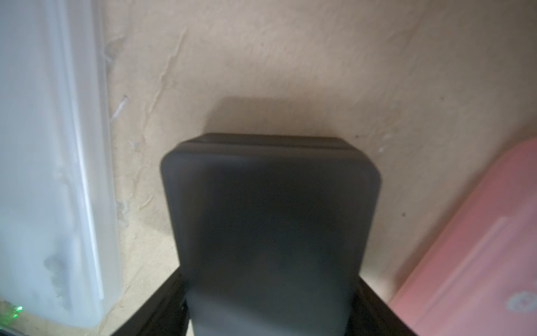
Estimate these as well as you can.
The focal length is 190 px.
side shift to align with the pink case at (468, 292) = 3.0 inches right
